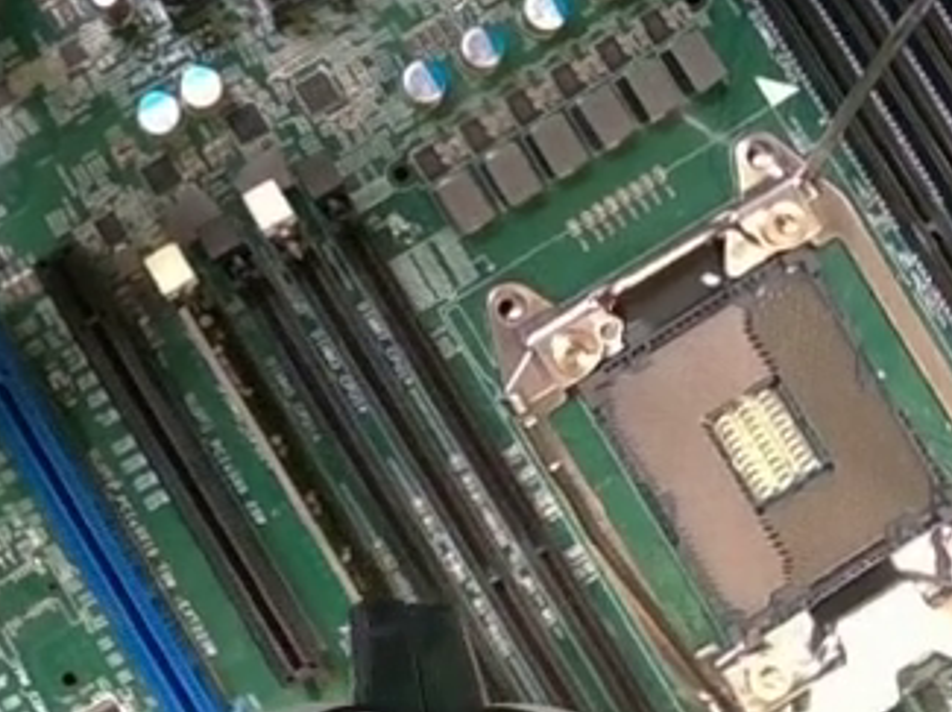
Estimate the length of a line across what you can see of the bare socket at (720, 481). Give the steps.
Physical size ≈ 7.8 cm
Edges: (597, 555), (944, 348)
Size in pixels = √((944 - 597)² + (555 - 348)²) = 404 px
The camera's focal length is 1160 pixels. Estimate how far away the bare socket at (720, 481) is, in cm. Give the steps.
Distance from the camera = focal length × physical size / size in pixels = 1160 × 7.8 / 404 = 22.4 cm
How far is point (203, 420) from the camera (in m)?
0.218
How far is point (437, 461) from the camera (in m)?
0.215
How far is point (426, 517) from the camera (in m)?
0.217
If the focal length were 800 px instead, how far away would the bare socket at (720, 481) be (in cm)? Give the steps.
Distance from the camera = focal length × physical size / size in pixels = 800 × 7.8 / 404 = 15.4 cm
